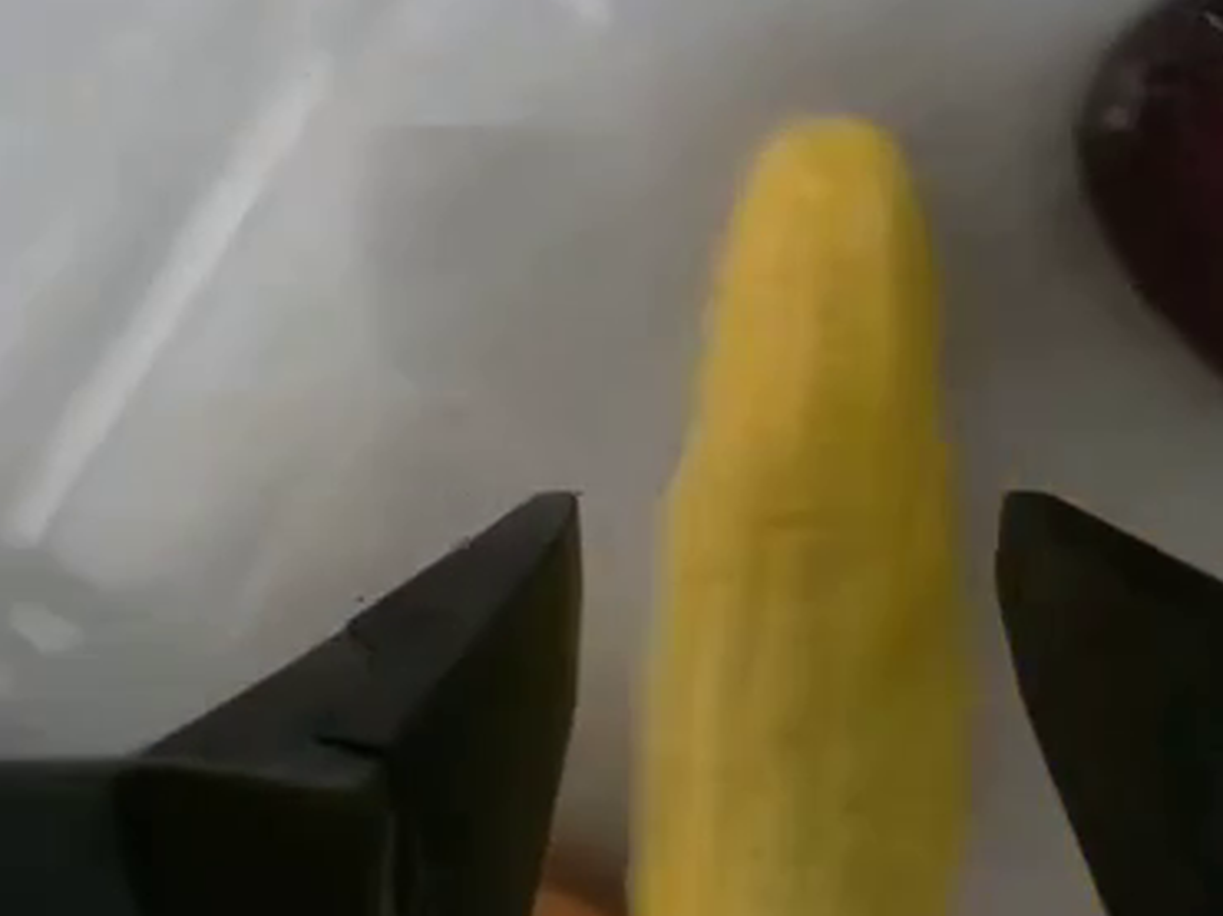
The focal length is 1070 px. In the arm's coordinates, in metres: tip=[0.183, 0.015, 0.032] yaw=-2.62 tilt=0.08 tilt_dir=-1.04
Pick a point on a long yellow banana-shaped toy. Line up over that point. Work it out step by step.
Long yellow banana-shaped toy: pixel (804, 517)
Where the gripper would land: (783, 511)
Offset right in the image ≈ 0.002 m
Offset up in the image ≈ -0.001 m
Image right, in the arm's axes = (cos(yaw), sin(yaw)) = (cos(-2.62), sin(-2.62)) = (-0.867, -0.498)
Image up, in the arm's axes = (-sin(yaw), cos(yaw)) = (0.498, -0.867)
Move = offset right * image right + offset up * image up = 0.002 * (-0.867, -0.498) + (-0.001) * (0.498, -0.867) = (-0.002, 0.000) m
New position = tip + move = (0.183, 0.015) + (-0.002, 0.000) = (0.181, 0.015) m
Distance to move = sqrt((-0.002)^2 + 0.000^2) = 0.002 m
Lined up to begin with (within 0.02 m)? 0.002 < 0.02, so yes
